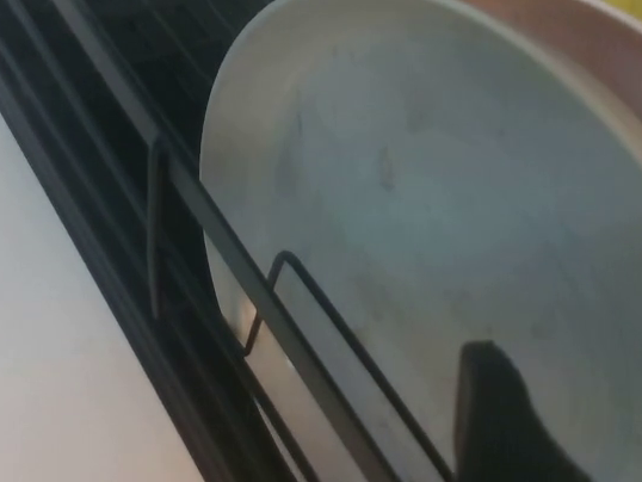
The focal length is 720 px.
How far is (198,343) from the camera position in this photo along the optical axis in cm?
27.9

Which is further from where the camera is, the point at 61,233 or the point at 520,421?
the point at 61,233

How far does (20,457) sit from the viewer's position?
268 millimetres

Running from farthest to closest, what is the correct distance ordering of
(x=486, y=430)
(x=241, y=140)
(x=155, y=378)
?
(x=155, y=378) > (x=241, y=140) > (x=486, y=430)

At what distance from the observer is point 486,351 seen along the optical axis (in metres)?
0.11

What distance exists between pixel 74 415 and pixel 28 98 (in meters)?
0.15

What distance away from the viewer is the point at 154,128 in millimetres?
201

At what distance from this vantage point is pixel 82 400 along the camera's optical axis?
0.29 meters

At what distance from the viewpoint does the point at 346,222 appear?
20.1cm

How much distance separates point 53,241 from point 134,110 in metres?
0.14

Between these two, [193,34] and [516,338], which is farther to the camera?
[193,34]

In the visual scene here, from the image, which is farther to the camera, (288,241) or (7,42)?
(7,42)

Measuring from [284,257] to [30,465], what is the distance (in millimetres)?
130

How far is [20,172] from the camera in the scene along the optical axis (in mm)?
344

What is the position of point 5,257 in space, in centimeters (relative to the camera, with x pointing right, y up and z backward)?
(-13.8, -0.7, -31.6)

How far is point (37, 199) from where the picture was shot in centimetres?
33.7

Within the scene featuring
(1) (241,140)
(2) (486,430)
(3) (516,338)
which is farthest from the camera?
(1) (241,140)

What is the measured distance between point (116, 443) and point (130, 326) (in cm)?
4.7

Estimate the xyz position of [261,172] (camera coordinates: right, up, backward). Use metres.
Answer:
(-0.018, 0.021, -0.223)

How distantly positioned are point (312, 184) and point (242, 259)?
36 millimetres

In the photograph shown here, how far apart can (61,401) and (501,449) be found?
0.24m

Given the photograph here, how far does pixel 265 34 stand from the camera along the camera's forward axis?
0.586 ft

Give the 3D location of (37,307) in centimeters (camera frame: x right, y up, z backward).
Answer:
(-11.9, -2.8, -30.5)
